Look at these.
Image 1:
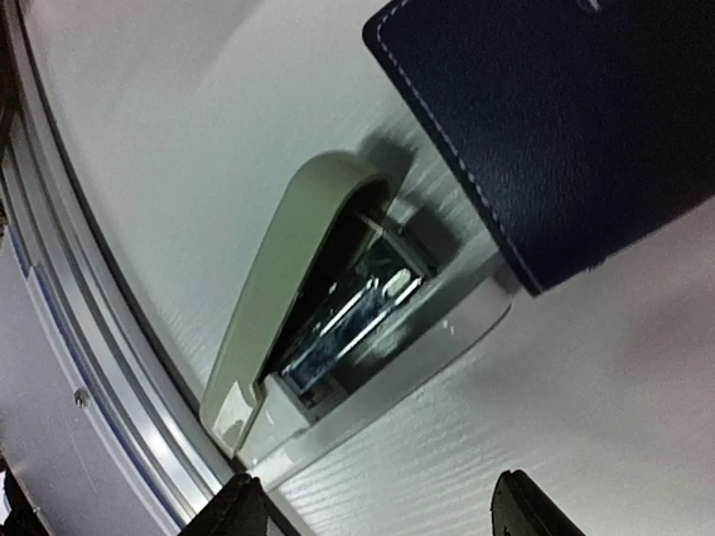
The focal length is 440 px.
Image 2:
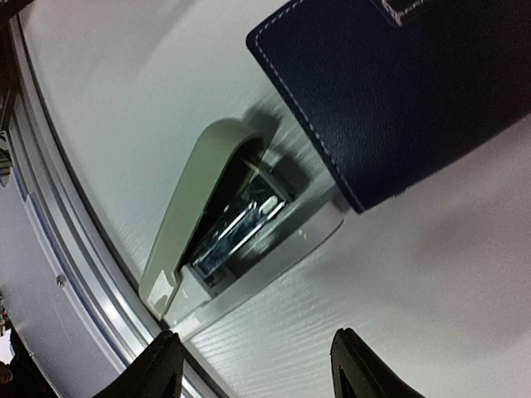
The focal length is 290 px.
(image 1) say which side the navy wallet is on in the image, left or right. Right.
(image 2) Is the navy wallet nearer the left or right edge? Right.
